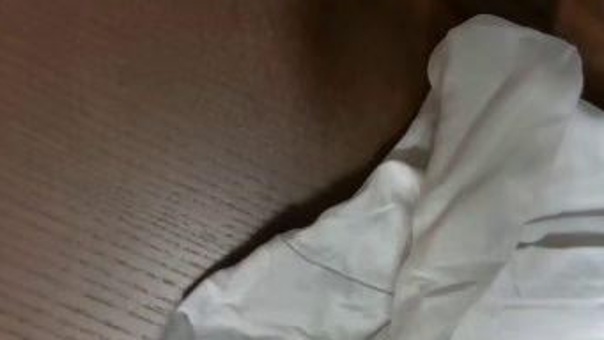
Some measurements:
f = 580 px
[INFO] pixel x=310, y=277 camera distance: 8.1 inches.
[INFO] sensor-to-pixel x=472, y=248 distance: 7.1 inches.
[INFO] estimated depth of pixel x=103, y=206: 8.6 inches.
